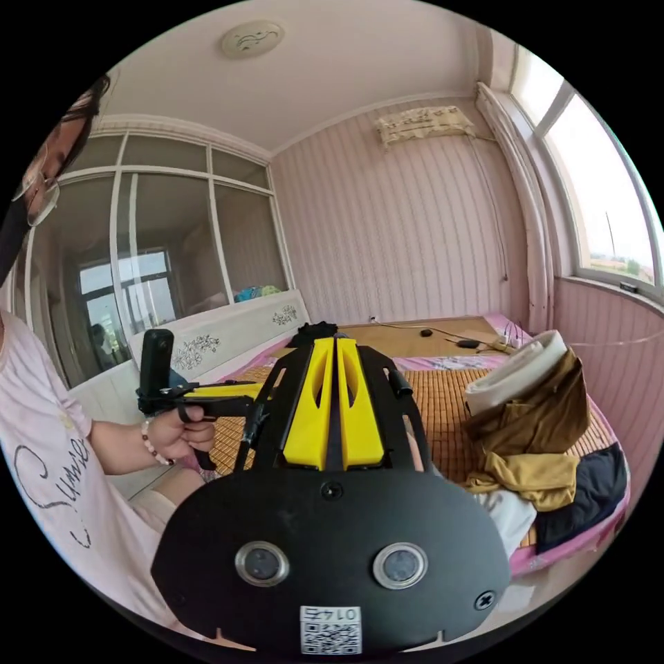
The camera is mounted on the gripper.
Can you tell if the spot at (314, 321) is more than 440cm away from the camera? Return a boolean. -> False
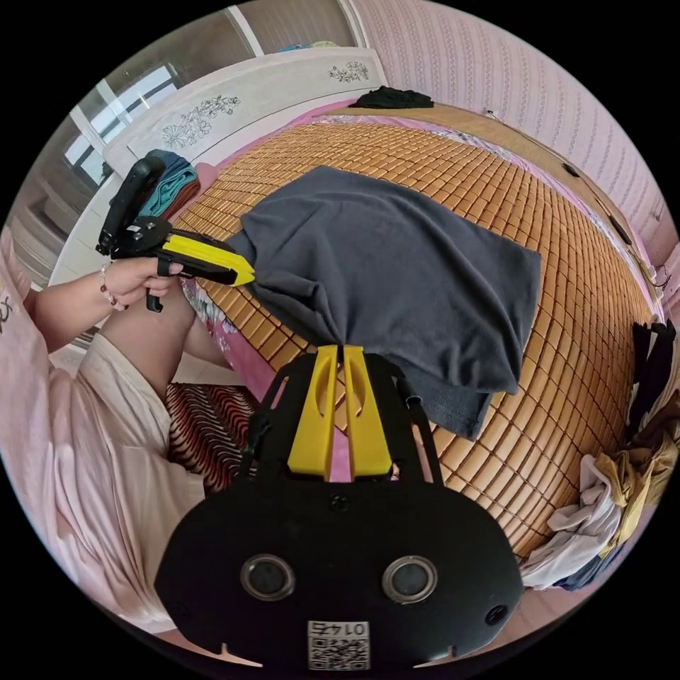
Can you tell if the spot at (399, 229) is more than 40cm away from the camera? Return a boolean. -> False
